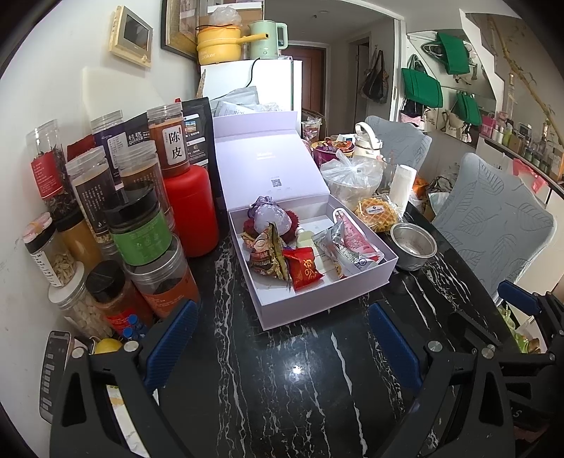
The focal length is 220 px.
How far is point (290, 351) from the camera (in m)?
0.250
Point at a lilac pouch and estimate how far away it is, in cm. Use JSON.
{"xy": [270, 217], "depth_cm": 35.1}
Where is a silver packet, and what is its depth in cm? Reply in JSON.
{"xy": [333, 243], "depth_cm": 32.8}
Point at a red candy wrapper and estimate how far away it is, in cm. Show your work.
Position in the image: (305, 273)
Edges: (289, 271), (314, 262)
Span in pixels = √((314 − 289)² + (271 − 262)²) = 27 px
Physical span ≈ 4.0 cm
Distance = focal length × physical span ÷ span in pixels = 220 × 4.0 ÷ 27 = 32.6 cm
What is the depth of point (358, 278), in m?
0.284
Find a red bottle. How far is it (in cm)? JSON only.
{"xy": [192, 211], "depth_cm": 32.9}
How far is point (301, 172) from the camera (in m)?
0.467
